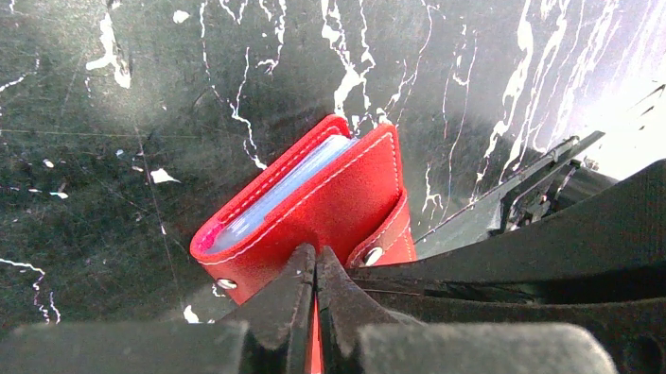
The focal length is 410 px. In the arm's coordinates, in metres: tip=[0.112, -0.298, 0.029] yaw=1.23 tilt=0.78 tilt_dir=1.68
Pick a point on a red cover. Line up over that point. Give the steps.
Red cover: pixel (345, 212)
Where the gripper would land: (285, 229)
Error right in the image ≈ 0.014 m
Error up in the image ≈ 0.012 m
Image right, in the arm's axes = (cos(yaw), sin(yaw)) = (cos(1.23), sin(1.23)) = (0.334, 0.942)
Image up, in the arm's axes = (-sin(yaw), cos(yaw)) = (-0.942, 0.334)
Move = error right × image right + error up × image up = 0.014 × (0.334, 0.942) + 0.012 × (-0.942, 0.334) = (-0.007, 0.017) m
New position = tip + move = (0.112, -0.298) + (-0.007, 0.017) = (0.105, -0.281) m
Distance to move = √((-0.007)² + 0.017²) = 0.018 m
Lined up before moving (within 0.02 m)? 0.018 < 0.02, so yes
